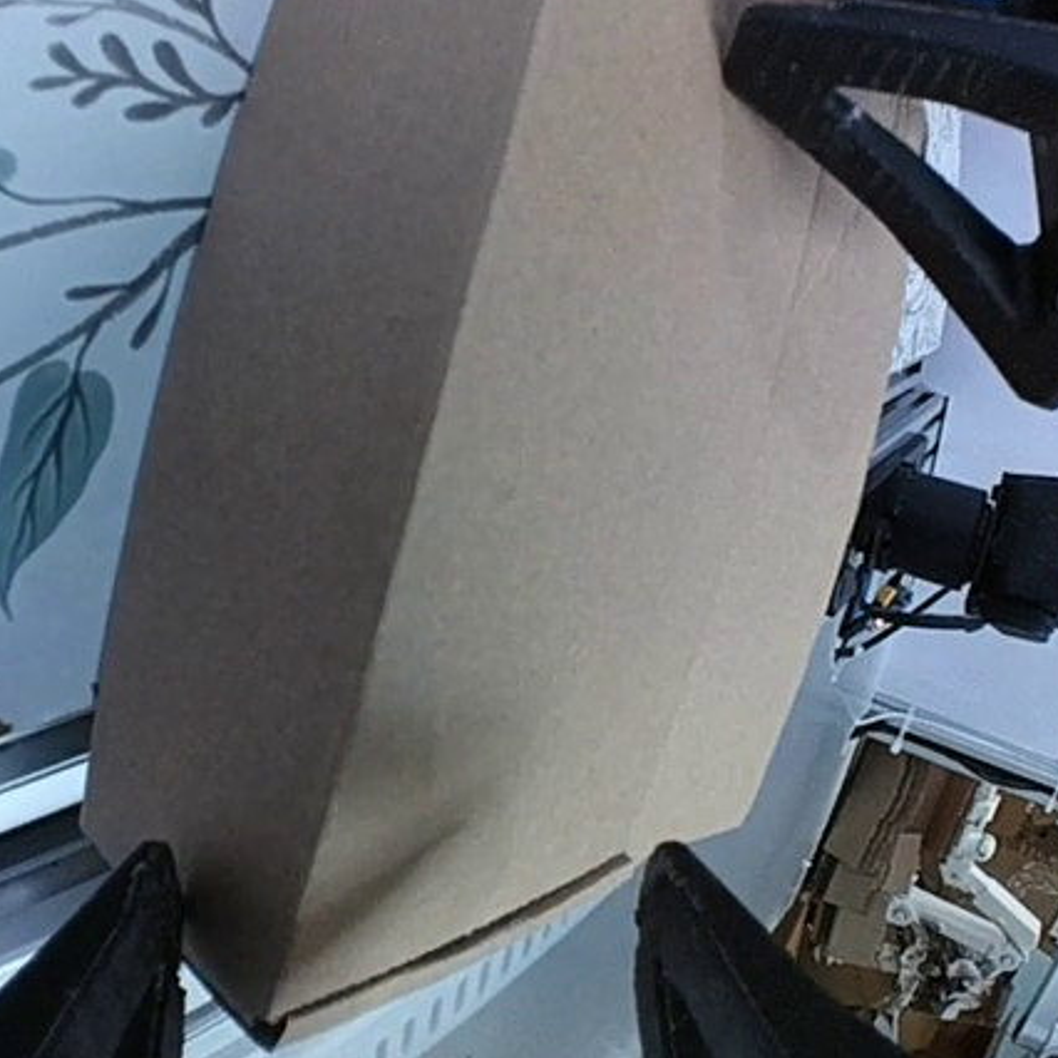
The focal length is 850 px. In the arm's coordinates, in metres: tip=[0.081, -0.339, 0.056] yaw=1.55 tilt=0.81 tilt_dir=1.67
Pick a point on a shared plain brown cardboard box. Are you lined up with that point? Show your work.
Shared plain brown cardboard box: at (502, 473)
Spot straight below the gripper: (392, 877)
Gap right in the image ≈ 0.020 m
Gap up in the image ≈ 0.047 m
Image right, in the arm's axes = (cos(yaw), sin(yaw)) = (cos(1.55), sin(1.55)) = (0.021, 1.000)
Image up, in the arm's axes = (-sin(yaw), cos(yaw)) = (-1.000, 0.021)
Move = gap right × image right + gap up × image up = 0.020 × (0.021, 1.000) + 0.047 × (-1.000, 0.021) = (-0.047, 0.021) m
Goal = tip + move = (0.081, -0.339) + (-0.047, 0.021) = (0.034, -0.318) m
Distance to move = √((-0.047)² + 0.021²) = 0.051 m
Lined up (within 0.02 m)? 0.051 ≥ 0.02, so no
